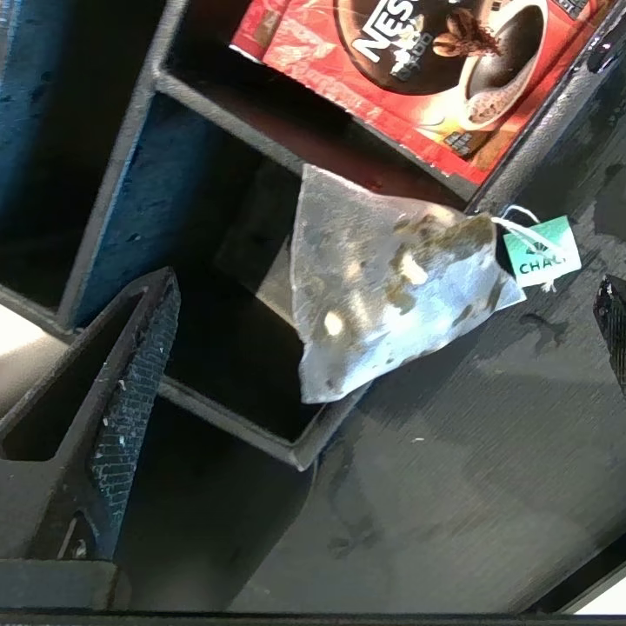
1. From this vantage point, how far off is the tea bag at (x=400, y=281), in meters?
0.105 meters
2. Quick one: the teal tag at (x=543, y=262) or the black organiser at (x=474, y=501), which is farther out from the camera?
the black organiser
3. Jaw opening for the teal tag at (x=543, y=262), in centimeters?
2.0 centimeters
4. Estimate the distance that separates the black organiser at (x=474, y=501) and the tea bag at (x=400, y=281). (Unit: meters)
0.156 meters
